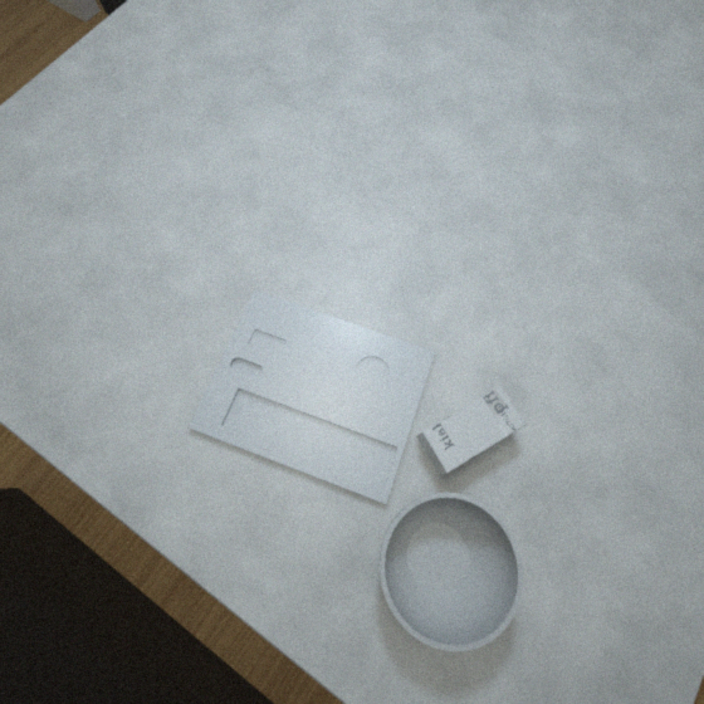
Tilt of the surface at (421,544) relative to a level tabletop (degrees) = 0
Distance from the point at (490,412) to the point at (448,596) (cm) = 16.7
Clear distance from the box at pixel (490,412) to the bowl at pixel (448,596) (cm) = 1.7
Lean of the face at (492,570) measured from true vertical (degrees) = 32
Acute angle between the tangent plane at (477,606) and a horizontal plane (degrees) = 60
